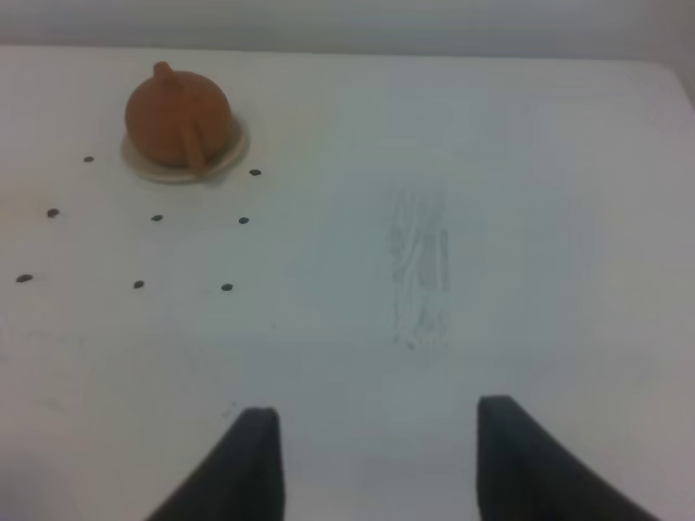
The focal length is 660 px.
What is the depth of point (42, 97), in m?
0.641
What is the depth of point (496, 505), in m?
0.105
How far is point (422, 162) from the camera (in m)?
0.562
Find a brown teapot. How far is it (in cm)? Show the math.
Position in the image: (179, 124)
Opposite edges: (164, 164), (198, 75)
Span in pixels = sqrt((198 - 164)**2 + (164 - 75)**2) = 95 px
True span ~ 7.9 cm
Distance from the camera = focal length * true span / span in pixels = 660 * 7.9 / 95 = 54.9 cm
